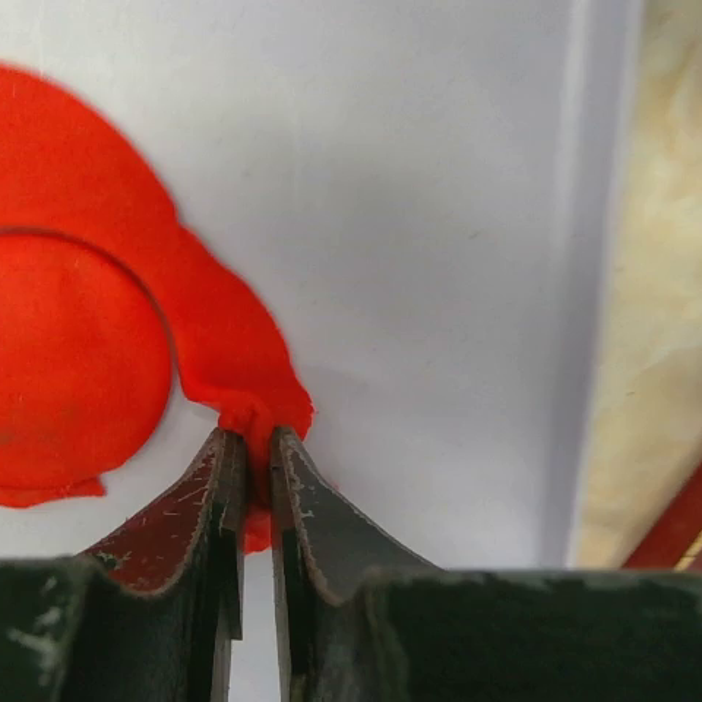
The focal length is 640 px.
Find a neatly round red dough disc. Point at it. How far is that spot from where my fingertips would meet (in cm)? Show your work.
Where the fingertips would meet: at (255, 443), depth ≈ 14.9 cm
Neatly round red dough disc: at (31, 360), depth ≈ 14.6 cm
Ahead = object depth - fingertip depth = 14.6 - 14.9 = -0.3 cm
Right of the fingertips ≈ -5.2 cm
Down from the fingertips ≈ -1.9 cm
Distance = sqrt(ahead^2 + right^2 + down^2) = sqrt((-0.3)^2 + (-5.2)^2 + (-1.9)^2) = 5.5 cm
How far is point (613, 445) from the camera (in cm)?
18.5
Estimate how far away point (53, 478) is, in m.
0.156
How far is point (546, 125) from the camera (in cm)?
15.3
